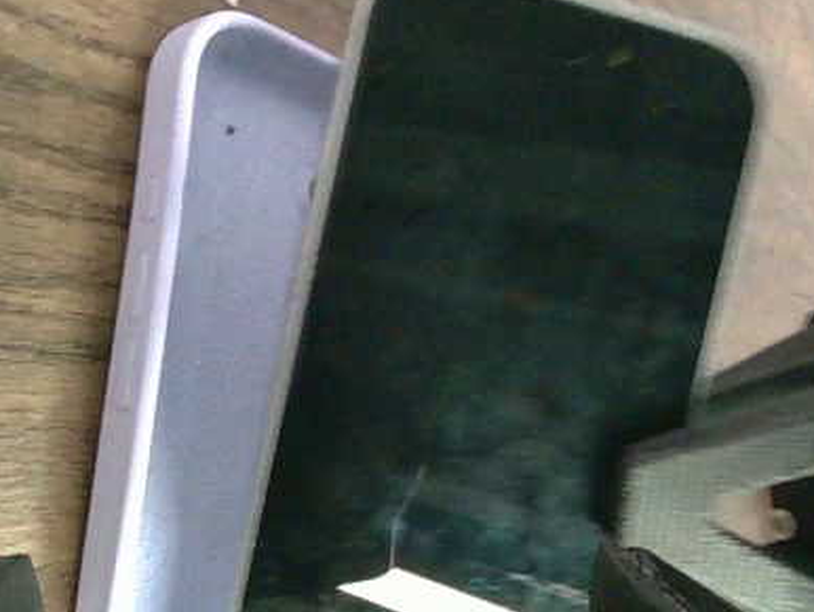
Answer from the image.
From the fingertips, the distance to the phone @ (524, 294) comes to 2 inches.
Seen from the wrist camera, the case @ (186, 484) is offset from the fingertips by 1 inch to the left.
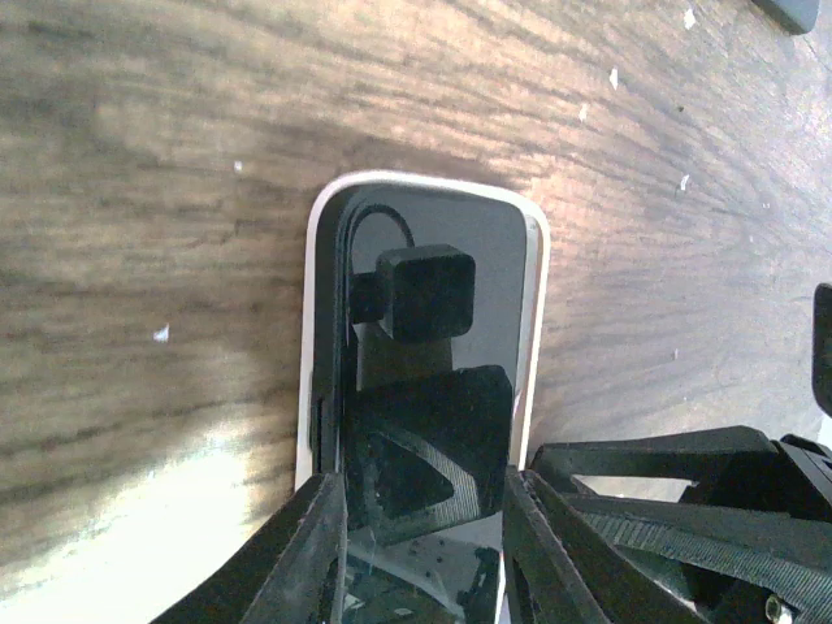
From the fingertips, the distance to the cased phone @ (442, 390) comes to 2 inches.
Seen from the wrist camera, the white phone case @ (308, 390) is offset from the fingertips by 1 inch to the left.
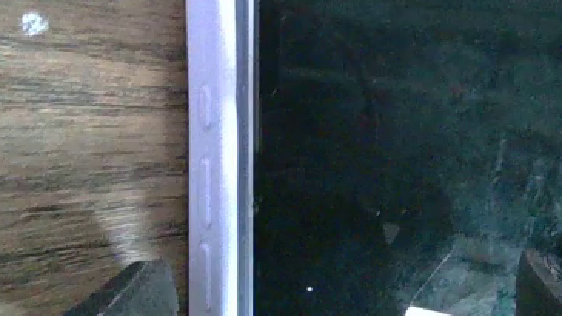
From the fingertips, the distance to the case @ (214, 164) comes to 1 inch.
